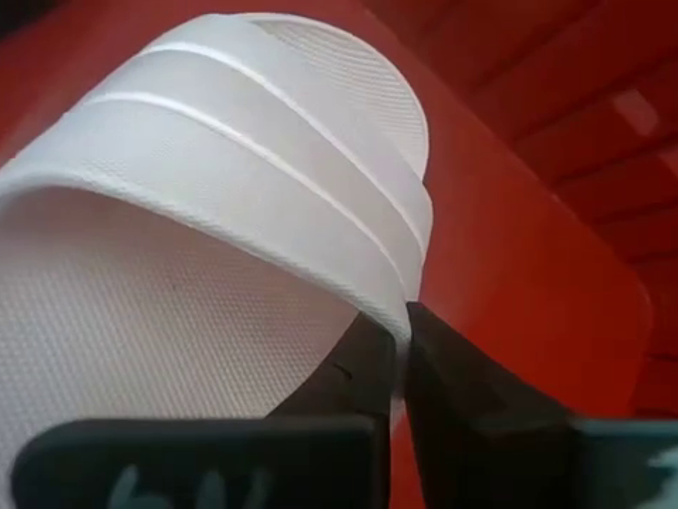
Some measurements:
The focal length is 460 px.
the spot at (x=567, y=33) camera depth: 16.5 centimeters.
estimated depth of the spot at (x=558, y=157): 21.2 centimeters.
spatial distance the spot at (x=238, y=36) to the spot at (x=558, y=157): 16.2 centimeters.
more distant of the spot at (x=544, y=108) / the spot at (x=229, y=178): The spot at (x=544, y=108).
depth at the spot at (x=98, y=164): 7.9 centimeters.
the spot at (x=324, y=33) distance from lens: 14.9 centimeters.
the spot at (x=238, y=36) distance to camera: 11.4 centimeters.
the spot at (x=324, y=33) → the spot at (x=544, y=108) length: 10.5 centimeters.
